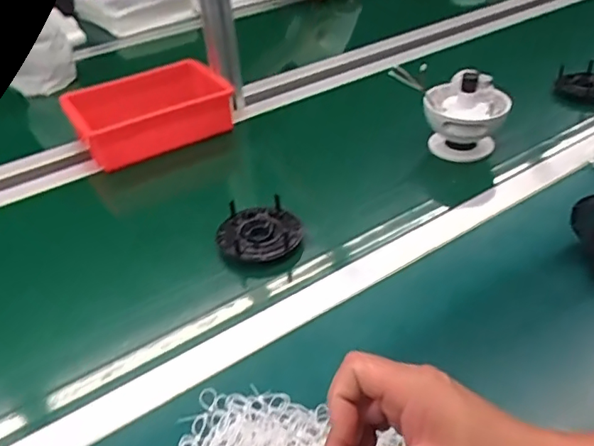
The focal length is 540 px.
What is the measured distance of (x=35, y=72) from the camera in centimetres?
98.7

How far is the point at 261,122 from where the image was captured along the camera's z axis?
112.8 centimetres

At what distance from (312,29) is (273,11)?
11.5 centimetres

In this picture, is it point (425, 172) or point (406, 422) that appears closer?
point (406, 422)

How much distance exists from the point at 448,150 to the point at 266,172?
54.4 cm

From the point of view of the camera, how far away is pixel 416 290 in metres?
0.605

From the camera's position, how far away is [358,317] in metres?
0.578

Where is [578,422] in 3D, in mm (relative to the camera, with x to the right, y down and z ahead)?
(279, 198, 534)

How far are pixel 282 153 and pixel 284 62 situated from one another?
452mm

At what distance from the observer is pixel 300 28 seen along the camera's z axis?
1.313 metres

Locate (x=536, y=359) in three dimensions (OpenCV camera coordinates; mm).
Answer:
(251, 143, 565)

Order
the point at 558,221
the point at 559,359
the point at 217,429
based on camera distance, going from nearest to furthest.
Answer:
1. the point at 217,429
2. the point at 559,359
3. the point at 558,221

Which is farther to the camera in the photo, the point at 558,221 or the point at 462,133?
the point at 462,133

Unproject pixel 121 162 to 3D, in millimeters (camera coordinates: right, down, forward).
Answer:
(-258, -89, 792)

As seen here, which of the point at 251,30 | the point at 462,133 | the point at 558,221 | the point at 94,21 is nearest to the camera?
the point at 558,221

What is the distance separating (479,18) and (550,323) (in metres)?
0.815

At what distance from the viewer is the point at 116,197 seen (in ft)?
2.632

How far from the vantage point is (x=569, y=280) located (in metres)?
0.582

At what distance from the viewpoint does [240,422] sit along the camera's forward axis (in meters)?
0.452

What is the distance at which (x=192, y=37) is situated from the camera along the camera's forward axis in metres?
1.157

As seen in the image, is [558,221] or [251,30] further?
[251,30]

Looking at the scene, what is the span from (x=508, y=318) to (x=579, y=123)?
462 mm

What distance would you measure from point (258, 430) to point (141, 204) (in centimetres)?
46.9
